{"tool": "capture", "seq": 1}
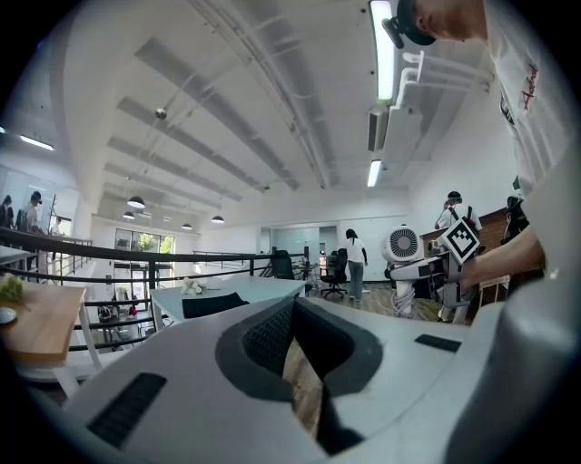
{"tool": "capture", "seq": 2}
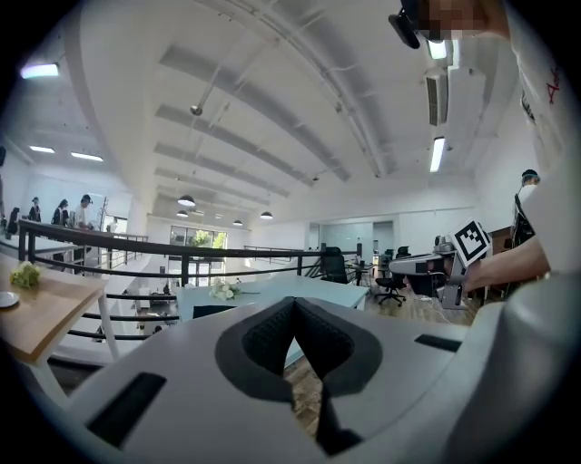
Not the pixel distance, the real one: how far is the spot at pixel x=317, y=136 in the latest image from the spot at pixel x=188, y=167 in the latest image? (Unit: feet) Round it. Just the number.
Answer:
14
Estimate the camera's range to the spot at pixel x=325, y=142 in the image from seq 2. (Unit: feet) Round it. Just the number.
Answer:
10
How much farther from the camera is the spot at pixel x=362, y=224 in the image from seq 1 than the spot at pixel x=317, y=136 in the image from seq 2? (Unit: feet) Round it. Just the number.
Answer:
5
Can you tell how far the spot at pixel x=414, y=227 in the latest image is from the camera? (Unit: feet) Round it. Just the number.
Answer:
10
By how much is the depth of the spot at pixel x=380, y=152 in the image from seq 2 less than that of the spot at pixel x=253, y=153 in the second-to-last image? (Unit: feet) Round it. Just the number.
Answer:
2
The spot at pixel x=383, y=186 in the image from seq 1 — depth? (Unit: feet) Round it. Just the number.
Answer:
14
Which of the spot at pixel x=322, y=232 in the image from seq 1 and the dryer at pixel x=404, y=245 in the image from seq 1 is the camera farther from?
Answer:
spot at pixel x=322, y=232 in the image from seq 1
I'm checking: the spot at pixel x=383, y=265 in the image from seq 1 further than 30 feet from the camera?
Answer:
nope
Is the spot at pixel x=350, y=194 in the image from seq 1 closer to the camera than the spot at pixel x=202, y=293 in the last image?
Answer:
nope
